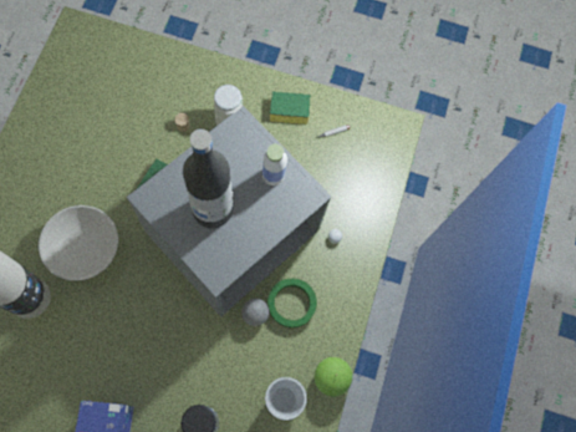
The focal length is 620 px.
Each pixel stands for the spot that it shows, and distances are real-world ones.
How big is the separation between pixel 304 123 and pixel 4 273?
29.13 inches

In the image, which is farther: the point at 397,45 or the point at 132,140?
the point at 397,45

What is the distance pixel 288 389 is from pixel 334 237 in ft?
1.110

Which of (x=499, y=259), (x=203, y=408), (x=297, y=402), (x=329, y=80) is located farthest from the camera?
(x=329, y=80)

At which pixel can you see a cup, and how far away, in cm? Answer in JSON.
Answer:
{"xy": [285, 399], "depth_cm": 127.8}

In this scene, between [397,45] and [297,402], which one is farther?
[397,45]

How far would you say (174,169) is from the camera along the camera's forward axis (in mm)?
1190

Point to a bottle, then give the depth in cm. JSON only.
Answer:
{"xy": [4, 283], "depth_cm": 108.8}

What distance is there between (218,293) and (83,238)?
413 millimetres

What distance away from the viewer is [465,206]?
184.6 centimetres

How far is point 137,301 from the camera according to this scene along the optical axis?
4.354ft

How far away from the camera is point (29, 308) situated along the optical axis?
1.239m

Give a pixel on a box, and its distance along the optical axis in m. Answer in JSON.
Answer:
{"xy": [103, 420], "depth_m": 1.122}

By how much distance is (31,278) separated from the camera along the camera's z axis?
121.3cm

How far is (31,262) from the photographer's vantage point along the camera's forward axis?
4.399 feet

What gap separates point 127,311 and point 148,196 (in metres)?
0.295

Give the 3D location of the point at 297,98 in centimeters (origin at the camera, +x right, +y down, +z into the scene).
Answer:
(2.3, -27.2, 146.0)

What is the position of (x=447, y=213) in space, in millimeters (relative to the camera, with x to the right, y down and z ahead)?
(618, -9, 2444)

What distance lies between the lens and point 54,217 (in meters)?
1.322

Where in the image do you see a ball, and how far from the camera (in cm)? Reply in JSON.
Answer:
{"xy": [255, 311], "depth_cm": 127.9}

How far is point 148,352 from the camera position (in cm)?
129.5
